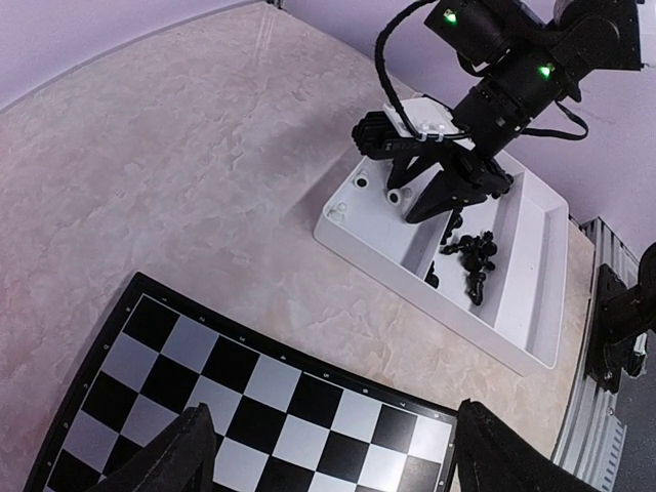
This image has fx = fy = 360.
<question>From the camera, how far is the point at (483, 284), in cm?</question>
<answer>34.5 cm.</answer>
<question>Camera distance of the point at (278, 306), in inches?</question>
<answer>11.0 in.</answer>
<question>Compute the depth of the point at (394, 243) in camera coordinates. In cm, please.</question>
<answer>34.3 cm.</answer>
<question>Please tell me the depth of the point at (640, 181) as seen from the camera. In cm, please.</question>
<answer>43.3 cm.</answer>
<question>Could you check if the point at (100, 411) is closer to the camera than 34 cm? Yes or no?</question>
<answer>Yes.</answer>
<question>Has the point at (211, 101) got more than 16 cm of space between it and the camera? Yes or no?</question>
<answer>Yes.</answer>
